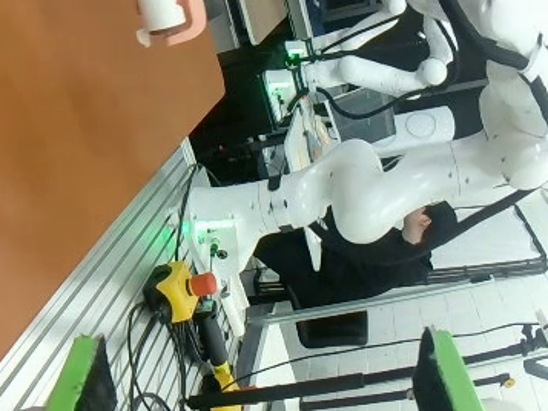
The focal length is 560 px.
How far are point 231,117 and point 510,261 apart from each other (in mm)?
2309

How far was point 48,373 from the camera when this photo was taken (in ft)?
1.873

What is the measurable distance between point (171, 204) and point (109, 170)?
399 mm

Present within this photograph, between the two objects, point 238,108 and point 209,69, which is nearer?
point 209,69

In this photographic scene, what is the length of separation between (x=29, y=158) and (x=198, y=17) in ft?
0.710

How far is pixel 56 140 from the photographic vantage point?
0.532 meters

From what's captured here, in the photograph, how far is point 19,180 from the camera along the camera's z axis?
460 mm

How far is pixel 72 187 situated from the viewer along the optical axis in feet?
1.793

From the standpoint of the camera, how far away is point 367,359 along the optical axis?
126.88 inches

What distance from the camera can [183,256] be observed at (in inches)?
40.39

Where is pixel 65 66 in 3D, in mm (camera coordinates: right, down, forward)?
(-229, -152, 569)

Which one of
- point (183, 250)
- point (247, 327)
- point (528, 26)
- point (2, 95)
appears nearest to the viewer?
point (2, 95)

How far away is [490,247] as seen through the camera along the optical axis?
3689 millimetres

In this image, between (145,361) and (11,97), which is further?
(145,361)

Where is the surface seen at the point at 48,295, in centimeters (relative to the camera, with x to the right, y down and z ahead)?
(-20.2, 8.2, 46.8)

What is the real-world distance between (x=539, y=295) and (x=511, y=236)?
0.641 m

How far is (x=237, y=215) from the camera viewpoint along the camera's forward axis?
1.079 meters

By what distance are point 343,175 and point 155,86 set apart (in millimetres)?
410

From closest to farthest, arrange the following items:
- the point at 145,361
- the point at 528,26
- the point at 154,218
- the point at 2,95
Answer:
the point at 2,95
the point at 528,26
the point at 145,361
the point at 154,218

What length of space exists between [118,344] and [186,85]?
0.464 m

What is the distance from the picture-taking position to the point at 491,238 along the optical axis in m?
3.762

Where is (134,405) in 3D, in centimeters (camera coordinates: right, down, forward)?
(-19.3, 28.0, 72.6)

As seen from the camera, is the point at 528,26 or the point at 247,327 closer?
the point at 528,26
